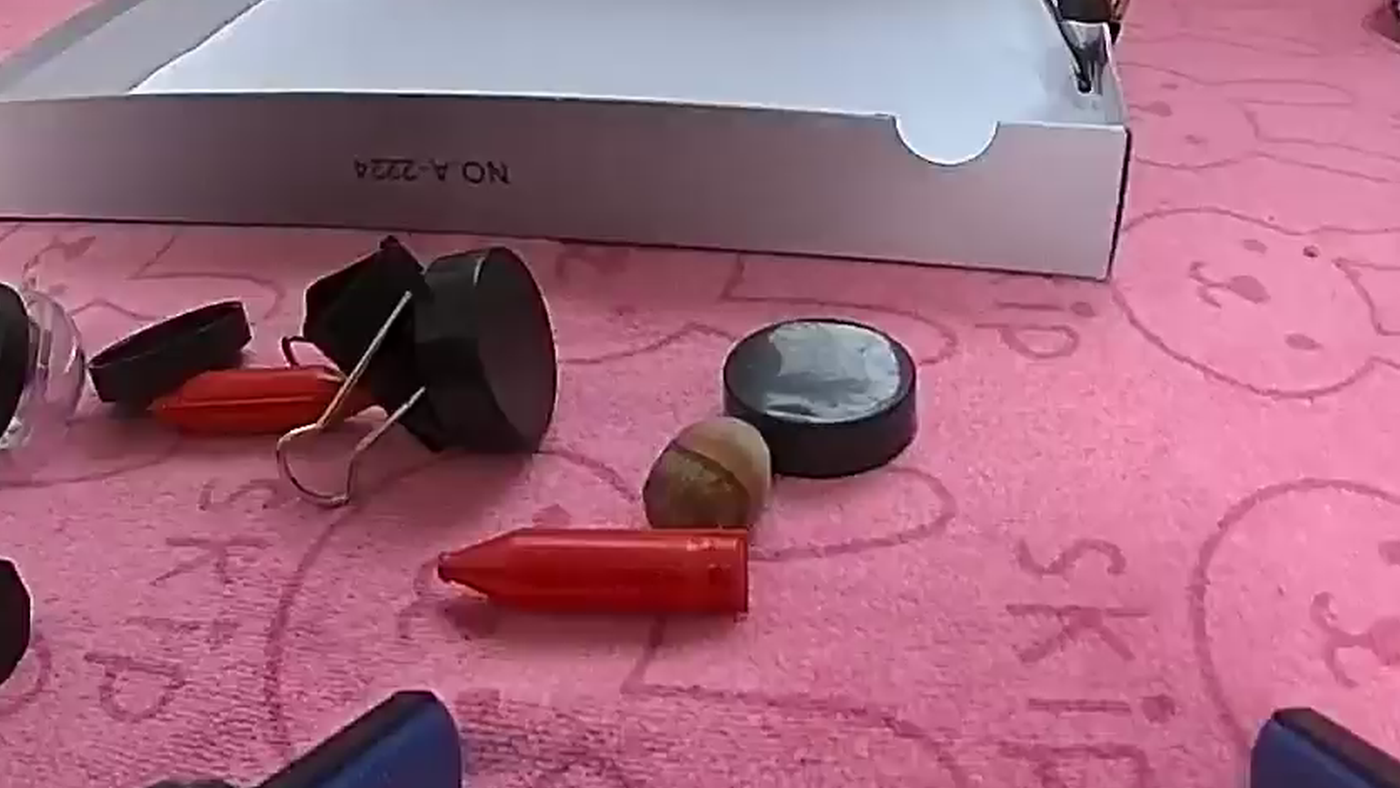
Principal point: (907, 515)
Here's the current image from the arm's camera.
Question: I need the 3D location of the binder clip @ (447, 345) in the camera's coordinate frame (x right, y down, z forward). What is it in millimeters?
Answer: (-67, -12, 192)

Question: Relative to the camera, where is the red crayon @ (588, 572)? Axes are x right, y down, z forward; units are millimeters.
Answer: (-40, 22, 177)

